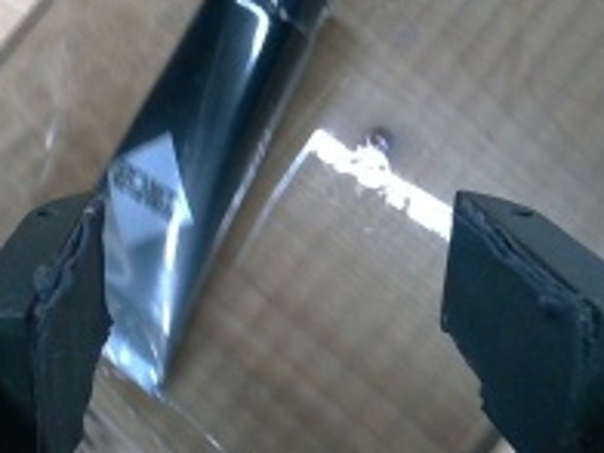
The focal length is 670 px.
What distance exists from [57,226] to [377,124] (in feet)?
0.492

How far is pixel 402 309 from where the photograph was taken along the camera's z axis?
20.6 cm

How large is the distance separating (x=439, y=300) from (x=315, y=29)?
9.7 cm

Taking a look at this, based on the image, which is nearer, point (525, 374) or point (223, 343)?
point (525, 374)

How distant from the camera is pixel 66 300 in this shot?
0.077 metres

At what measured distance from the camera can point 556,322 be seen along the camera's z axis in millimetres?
80

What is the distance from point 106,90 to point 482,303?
16.0cm

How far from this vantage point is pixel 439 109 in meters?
0.219

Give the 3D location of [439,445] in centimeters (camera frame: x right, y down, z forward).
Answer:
(3.7, 6.1, 19.5)

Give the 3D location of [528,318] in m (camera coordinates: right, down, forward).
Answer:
(0.027, 0.011, 0.085)

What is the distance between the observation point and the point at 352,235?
21.5 centimetres

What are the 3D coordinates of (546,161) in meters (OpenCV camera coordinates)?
(0.072, -0.019, 0.209)

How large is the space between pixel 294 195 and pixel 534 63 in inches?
3.36

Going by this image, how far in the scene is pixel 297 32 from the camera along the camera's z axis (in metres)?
0.217

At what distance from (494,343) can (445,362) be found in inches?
4.32

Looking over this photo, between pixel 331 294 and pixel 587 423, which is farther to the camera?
pixel 331 294

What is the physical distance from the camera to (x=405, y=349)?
0.666 ft

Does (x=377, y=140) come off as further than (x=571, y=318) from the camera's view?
Yes

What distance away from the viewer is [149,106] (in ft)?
0.700

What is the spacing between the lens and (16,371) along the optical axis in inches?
2.69

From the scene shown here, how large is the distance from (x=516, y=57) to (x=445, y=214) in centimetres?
5.6
